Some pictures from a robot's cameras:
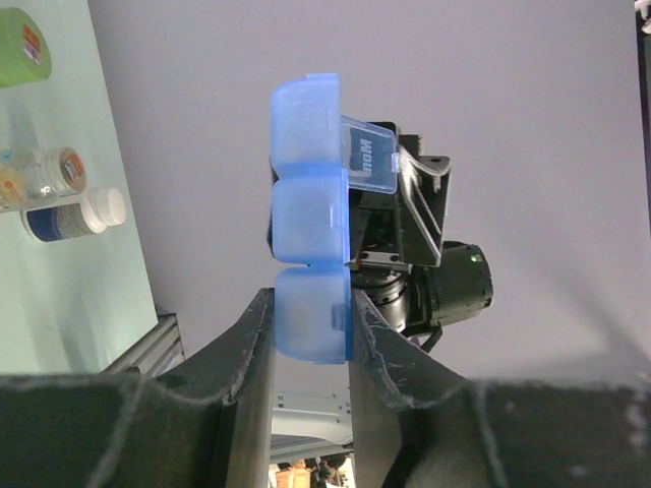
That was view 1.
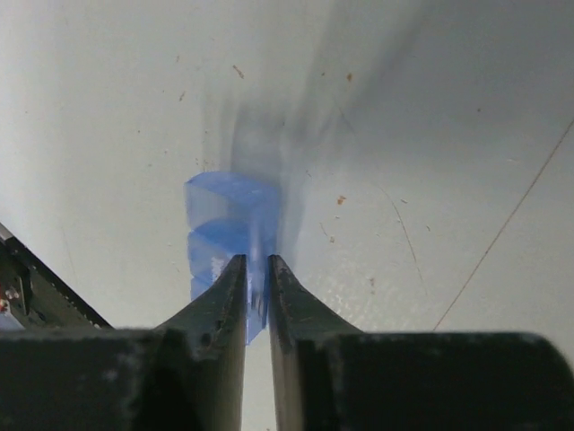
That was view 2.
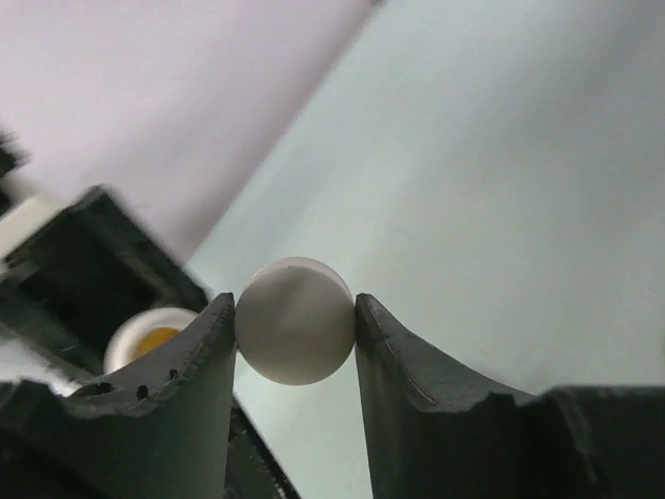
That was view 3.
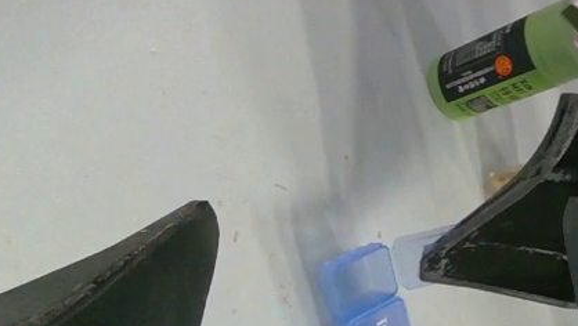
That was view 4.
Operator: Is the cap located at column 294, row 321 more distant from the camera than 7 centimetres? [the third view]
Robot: yes
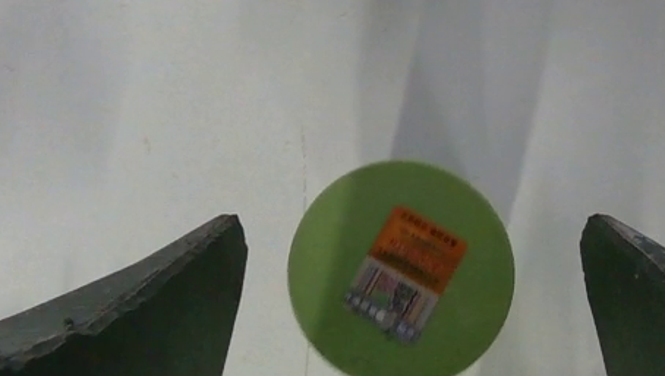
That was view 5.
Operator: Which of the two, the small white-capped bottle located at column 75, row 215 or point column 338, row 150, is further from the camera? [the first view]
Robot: My answer is the small white-capped bottle located at column 75, row 215.
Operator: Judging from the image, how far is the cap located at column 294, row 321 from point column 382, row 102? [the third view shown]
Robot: It comes to 65.0 centimetres.
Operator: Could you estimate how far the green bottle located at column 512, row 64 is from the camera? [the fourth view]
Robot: That's 35.1 centimetres.
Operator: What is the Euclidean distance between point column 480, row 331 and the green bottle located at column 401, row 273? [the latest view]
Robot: The distance is about 2.0 centimetres.
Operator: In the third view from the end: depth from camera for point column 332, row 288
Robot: I'd say 13.4 centimetres.
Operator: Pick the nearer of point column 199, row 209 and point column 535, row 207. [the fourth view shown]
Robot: I'd say point column 199, row 209.
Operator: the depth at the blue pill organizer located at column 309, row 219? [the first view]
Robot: The camera is 12.5 centimetres from the blue pill organizer located at column 309, row 219.
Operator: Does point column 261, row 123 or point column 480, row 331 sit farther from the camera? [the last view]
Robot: Probably point column 261, row 123.
